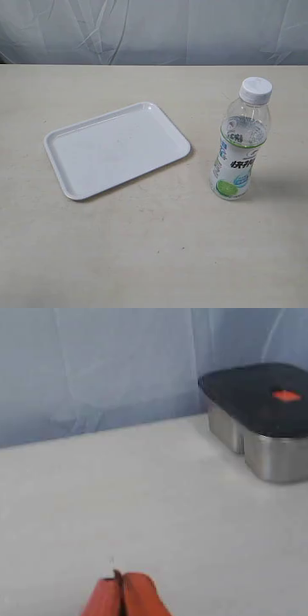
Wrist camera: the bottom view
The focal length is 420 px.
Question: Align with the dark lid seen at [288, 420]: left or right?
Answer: right

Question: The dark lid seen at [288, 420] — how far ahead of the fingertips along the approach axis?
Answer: 0.375 m

